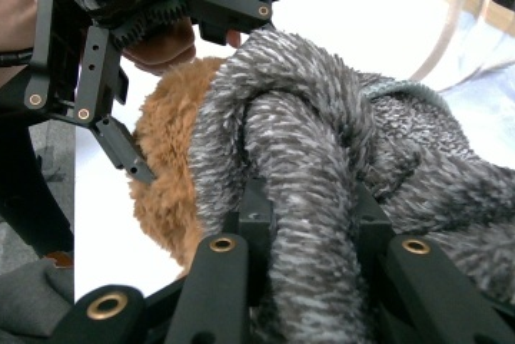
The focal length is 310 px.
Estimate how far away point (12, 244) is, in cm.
108.7
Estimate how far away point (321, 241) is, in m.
0.070
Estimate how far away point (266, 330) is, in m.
0.069
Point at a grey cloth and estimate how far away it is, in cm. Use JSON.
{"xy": [311, 125], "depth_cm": 8.4}
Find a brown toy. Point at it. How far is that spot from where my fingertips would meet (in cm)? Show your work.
Where the fingertips would meet: pixel (294, 195), depth ≈ 11.2 cm
Brown toy: pixel (166, 207), depth ≈ 14.1 cm
Ahead = object depth - fingertip depth = 14.1 - 11.2 = 2.9 cm
Right of the fingertips ≈ -5.6 cm
Down from the fingertips ≈ 0.7 cm
Straight-line distance = √(ahead² + right² + down²) = √(2.9² + (-5.6)² + 0.7²) = 6.3 cm
